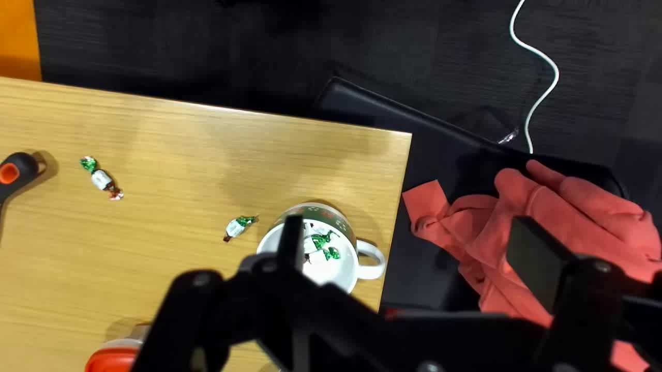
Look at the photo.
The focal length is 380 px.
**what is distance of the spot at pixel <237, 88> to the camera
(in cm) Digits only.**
125.5

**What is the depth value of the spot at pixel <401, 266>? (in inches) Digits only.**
34.1

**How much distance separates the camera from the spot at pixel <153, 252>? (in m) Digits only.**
0.534

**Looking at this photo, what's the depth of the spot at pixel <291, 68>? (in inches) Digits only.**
48.4

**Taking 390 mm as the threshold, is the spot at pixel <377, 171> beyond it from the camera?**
yes

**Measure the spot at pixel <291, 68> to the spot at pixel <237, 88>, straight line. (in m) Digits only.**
0.194

